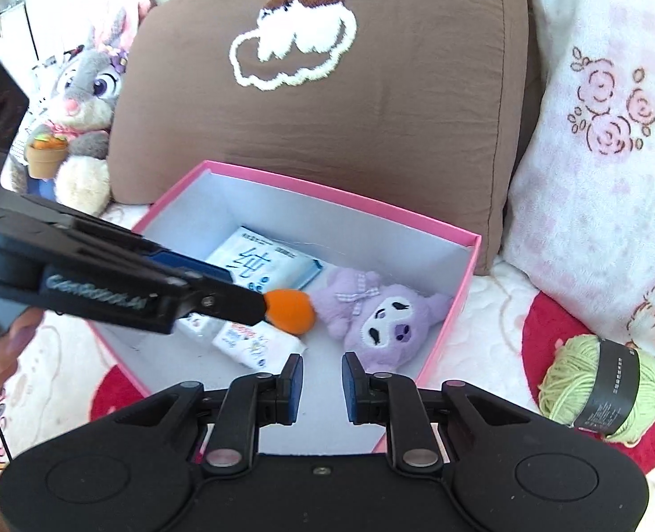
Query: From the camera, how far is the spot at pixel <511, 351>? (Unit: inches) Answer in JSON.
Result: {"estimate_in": 10.2}
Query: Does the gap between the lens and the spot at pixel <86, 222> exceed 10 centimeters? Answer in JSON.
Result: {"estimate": true}
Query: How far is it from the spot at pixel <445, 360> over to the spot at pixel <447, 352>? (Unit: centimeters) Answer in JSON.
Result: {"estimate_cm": 0.8}
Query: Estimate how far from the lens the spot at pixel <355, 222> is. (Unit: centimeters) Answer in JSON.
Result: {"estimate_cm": 27.6}
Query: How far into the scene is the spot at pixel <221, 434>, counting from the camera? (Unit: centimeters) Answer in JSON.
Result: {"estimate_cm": 6.2}
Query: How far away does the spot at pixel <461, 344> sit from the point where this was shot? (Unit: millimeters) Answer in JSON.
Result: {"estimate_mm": 274}
